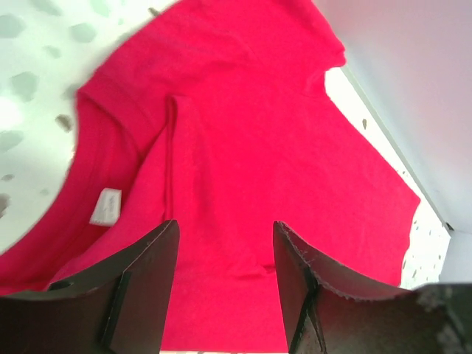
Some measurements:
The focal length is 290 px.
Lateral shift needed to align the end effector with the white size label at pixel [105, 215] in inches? 3.4 inches to the left
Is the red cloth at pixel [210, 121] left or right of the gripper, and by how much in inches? 0.8 inches to the left
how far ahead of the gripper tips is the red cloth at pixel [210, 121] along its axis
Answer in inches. 5.9 inches
